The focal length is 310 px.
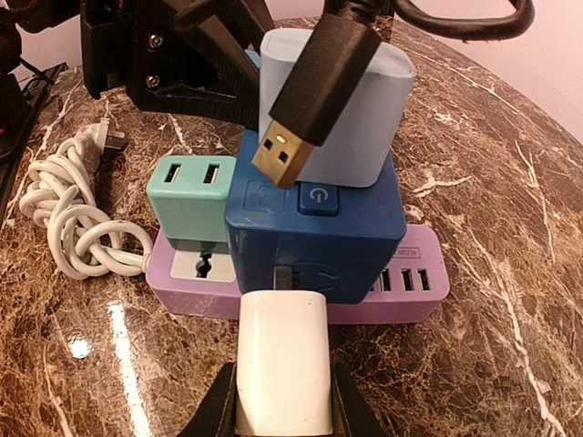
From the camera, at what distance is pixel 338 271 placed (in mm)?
110

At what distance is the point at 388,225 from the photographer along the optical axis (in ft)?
0.312

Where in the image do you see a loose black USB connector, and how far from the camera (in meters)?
(314, 83), 0.065 meters

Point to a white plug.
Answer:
[281,350]

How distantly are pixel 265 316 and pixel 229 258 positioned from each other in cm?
7.1

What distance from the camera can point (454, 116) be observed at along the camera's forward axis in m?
0.307

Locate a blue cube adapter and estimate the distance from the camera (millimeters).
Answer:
[314,231], 93 millimeters

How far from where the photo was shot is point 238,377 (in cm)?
7.8

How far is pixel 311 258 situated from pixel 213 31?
0.090 m

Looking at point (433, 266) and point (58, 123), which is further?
point (58, 123)

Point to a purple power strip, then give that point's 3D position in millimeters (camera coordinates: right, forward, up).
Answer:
(415,289), at (65, 141, -34)

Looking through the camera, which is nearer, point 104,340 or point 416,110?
point 104,340

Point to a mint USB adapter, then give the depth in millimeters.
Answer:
(186, 195), 121 millimeters

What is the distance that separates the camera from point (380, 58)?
0.238 feet

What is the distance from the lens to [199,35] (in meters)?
0.100

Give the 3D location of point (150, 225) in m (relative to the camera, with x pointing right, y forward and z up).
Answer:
(-0.093, 0.206, -0.004)

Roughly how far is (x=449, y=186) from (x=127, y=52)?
9.68 inches

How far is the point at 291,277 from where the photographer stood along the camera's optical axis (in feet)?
0.358

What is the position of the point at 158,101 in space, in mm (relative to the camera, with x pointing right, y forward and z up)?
(-56, 126, 53)

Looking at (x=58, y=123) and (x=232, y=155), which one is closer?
(x=232, y=155)

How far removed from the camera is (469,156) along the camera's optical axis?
262 mm

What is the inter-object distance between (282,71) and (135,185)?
0.639 ft
